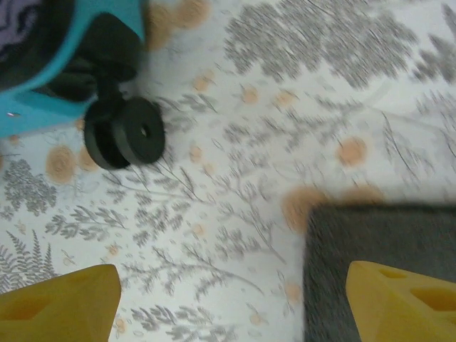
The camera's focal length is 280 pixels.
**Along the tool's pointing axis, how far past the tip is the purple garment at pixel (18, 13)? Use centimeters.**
Estimated 10cm.

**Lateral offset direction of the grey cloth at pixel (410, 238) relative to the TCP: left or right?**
Right!

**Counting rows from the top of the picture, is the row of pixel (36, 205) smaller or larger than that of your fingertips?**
The row number is smaller for pixel (36, 205).

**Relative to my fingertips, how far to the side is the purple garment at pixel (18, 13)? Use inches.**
Should be 4in to the left.

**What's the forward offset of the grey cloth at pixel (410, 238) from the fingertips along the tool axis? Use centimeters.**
Estimated 6cm.

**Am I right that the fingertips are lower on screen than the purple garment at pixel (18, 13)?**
Yes.

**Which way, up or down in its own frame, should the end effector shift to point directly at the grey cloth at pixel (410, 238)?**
It's down in the gripper's frame.

